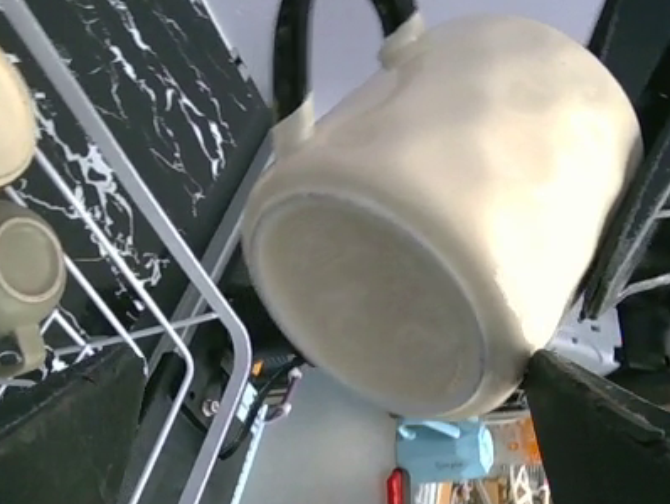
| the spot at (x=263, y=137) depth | 27.0 in |
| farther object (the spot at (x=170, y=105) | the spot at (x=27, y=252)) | The spot at (x=170, y=105) |
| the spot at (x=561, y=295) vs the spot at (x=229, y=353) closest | The spot at (x=561, y=295) |
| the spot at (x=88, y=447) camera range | 4.5 in |
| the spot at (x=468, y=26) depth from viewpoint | 6.7 in |
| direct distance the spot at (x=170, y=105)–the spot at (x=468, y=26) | 16.6 in |
